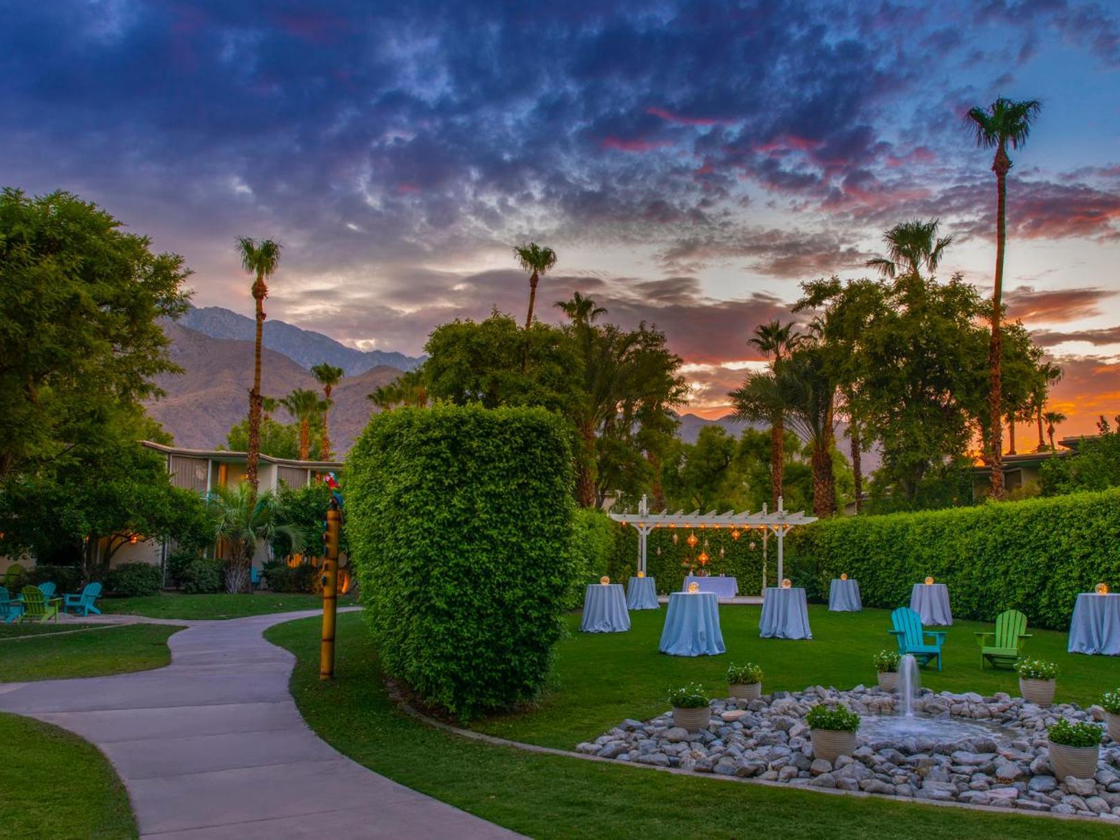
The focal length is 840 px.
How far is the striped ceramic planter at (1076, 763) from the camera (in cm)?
617.6
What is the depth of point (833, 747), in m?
6.695
